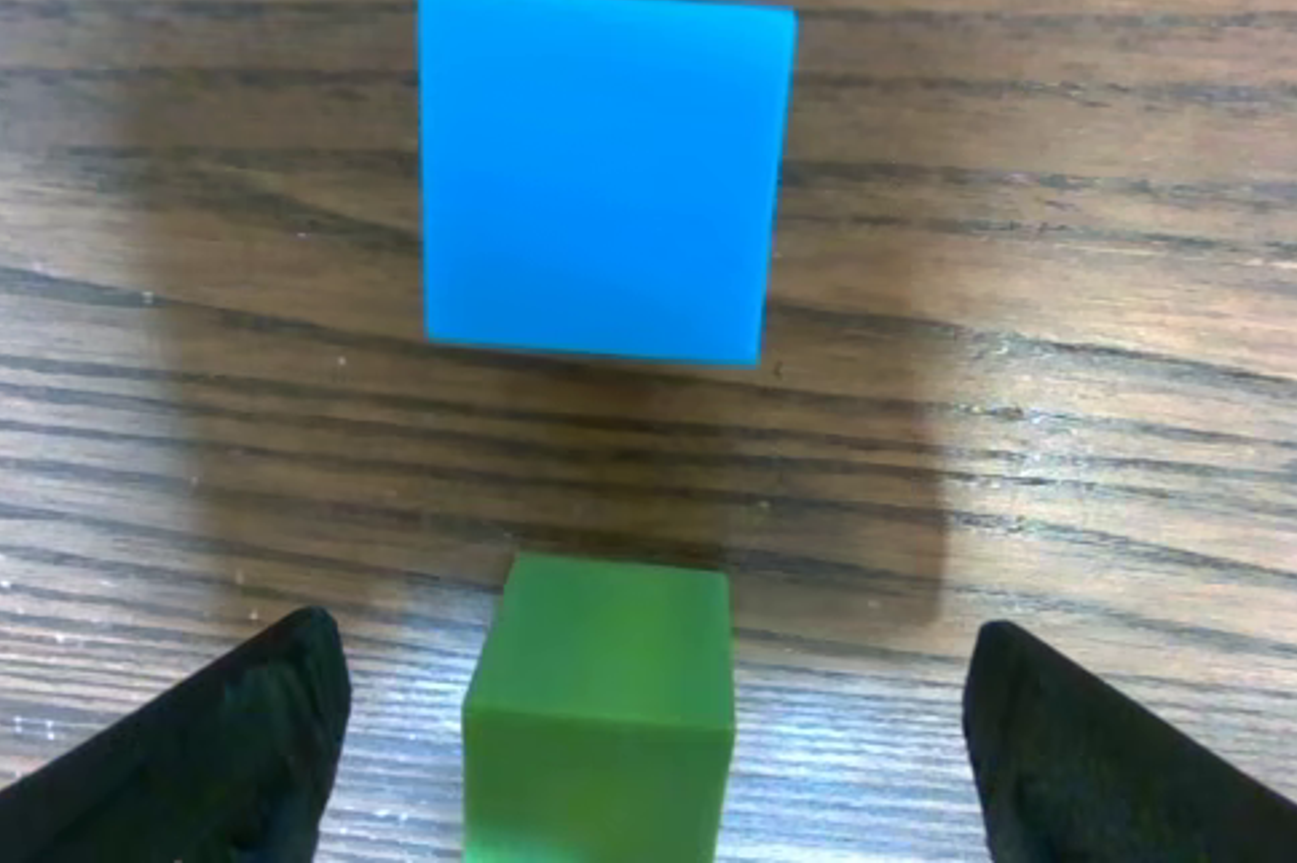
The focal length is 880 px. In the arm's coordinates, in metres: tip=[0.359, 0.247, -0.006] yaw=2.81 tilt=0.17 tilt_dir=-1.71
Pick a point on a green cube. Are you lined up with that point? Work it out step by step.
Green cube: at (596, 706)
Going straight down, the gripper lands at: (652, 659)
Gap right in the image ≈ -0.004 m
Gap up in the image ≈ 0.007 m (as if seen from straight overhead; perspective puts the point's pixel below the landing spot)
Image right, in the arm's axes = (cos(yaw), sin(yaw)) = (cos(2.81), sin(2.81)) = (-0.946, 0.326)
Image up, in the arm's axes = (-sin(yaw), cos(yaw)) = (-0.326, -0.946)
Move = gap right × image right + gap up × image up = -0.004 × (-0.946, 0.326) + 0.007 × (-0.326, -0.946) = (0.002, -0.008) m
Goal = tip + move = (0.359, 0.247) + (0.002, -0.008) = (0.361, 0.239) m
Distance to move = √(0.002² + (-0.008)²) = 0.008 m
Lined up (within 0.02 m)? 0.008 < 0.02, so yes
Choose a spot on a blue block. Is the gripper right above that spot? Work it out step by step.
Blue block: at (604, 97)
Going straight down, the gripper lands at: (652, 659)
Gap right in the image ≈ -0.003 m
Gap up in the image ≈ 0.061 m
Image right, in the arm's axes = (cos(yaw), sin(yaw)) = (cos(2.81), sin(2.81)) = (-0.946, 0.326)
Image up, in the arm's axes = (-sin(yaw), cos(yaw)) = (-0.326, -0.946)
Move = gap right × image right + gap up × image up = -0.003 × (-0.946, 0.326) + 0.061 × (-0.326, -0.946) = (-0.017, -0.059) m
Goal = tip + move = (0.359, 0.247) + (-0.017, -0.059) = (0.342, 0.188) m
Distance to move = √((-0.017)² + (-0.059)²) = 0.061 m
Lined up (within 0.02 m)? 0.061 ≥ 0.02, so no
